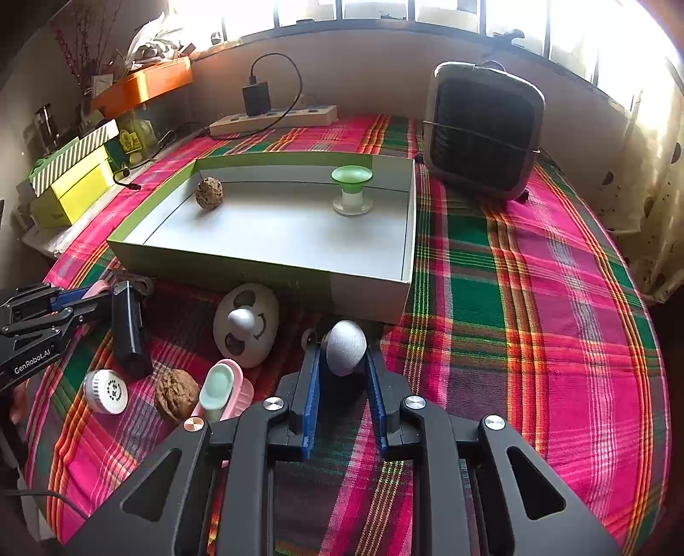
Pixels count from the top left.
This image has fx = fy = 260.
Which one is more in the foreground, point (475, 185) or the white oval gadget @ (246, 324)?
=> Looks like the white oval gadget @ (246, 324).
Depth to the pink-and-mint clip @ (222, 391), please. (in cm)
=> The depth is 10.1 centimetres.
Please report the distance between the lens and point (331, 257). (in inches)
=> I'd say 7.1 inches.
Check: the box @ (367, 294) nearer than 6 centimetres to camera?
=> no
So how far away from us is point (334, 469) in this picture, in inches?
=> 3.8 inches or so.
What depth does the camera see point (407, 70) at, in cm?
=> Point (407, 70) sits about 36.7 centimetres away.
